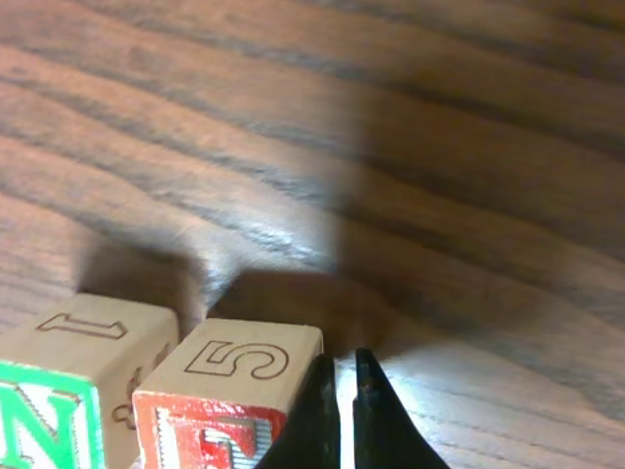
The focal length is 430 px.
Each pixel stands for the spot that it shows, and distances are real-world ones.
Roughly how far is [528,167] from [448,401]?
0.056 m

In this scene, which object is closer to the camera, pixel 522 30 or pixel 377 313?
pixel 522 30

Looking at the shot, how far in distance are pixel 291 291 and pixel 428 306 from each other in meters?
0.031

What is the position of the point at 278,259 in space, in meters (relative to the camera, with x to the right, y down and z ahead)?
(-0.008, 0.006, 0.100)

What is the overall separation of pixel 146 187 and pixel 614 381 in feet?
0.373

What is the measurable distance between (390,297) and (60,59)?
9.1 cm

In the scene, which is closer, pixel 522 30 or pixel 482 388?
pixel 522 30

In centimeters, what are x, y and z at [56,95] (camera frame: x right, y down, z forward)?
(-5.9, -3.2, 10.1)

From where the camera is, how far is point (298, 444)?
0.061 m

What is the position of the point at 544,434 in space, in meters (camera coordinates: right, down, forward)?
(0.054, 0.047, 0.098)

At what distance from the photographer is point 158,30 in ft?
0.302

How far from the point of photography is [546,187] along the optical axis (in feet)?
0.275

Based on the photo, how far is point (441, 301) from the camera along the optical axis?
0.094 m

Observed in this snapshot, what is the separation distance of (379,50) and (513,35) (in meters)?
0.025

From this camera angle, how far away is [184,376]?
0.085 meters

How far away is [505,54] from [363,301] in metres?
0.058

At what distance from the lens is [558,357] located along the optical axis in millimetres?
92

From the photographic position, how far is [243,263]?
10.2 cm

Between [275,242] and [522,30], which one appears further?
[275,242]

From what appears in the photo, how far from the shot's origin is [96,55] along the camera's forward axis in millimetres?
97

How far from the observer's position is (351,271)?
97 millimetres
